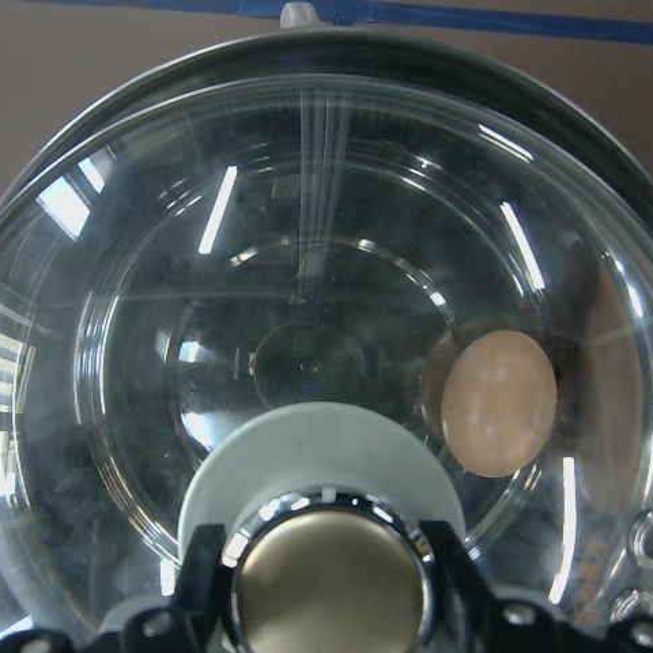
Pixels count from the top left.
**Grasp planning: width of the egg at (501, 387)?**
Looks like 4.2 cm.

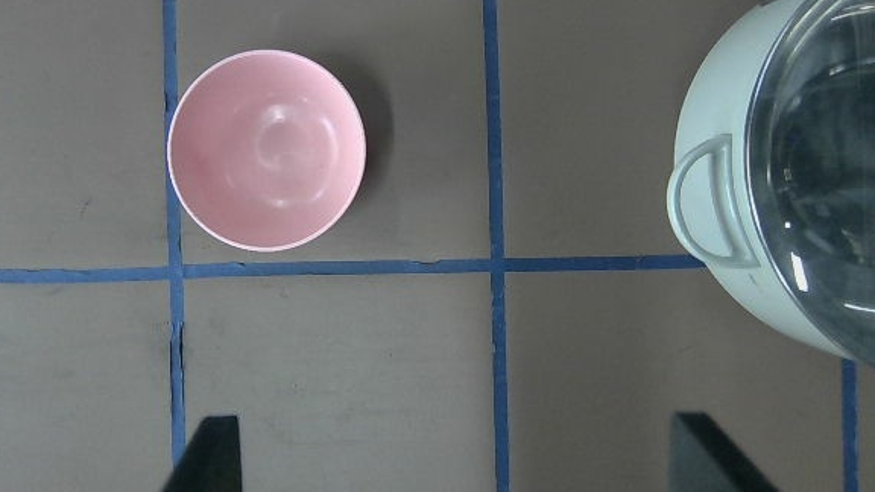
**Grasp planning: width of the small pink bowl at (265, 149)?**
Looks like 13.4 cm.

